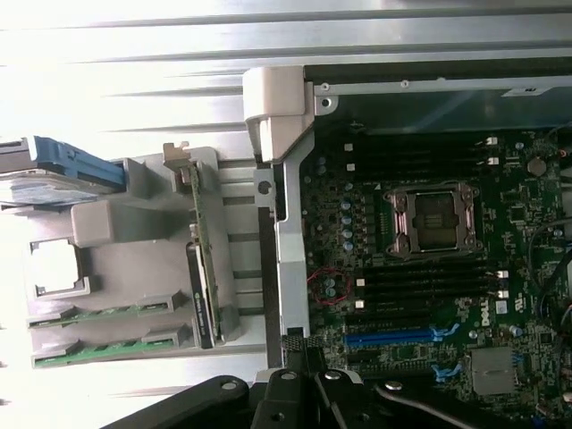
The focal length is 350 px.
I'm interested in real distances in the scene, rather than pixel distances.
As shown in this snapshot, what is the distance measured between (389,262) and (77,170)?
0.29 metres

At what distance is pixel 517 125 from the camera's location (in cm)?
35.8

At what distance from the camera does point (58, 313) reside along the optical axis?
0.34 meters

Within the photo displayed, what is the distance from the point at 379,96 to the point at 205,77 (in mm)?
229

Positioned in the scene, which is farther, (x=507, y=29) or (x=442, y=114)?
(x=507, y=29)

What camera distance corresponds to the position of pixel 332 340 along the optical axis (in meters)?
0.36

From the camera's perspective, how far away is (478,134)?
36.4cm

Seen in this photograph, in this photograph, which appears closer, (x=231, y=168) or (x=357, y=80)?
(x=357, y=80)

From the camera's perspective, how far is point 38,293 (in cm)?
35.4

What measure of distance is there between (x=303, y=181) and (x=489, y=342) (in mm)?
257

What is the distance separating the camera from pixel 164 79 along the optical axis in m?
0.38

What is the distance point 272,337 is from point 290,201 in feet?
0.63

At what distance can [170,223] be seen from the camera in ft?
1.21

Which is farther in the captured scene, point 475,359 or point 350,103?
point 475,359

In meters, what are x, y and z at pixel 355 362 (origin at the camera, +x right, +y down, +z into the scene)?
(0.072, 0.147, 0.358)

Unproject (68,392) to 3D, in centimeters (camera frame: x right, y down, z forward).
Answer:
(-23.0, 18.5, 36.8)

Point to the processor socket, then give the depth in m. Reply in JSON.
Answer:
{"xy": [433, 220], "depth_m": 0.362}

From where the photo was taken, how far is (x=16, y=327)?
370mm
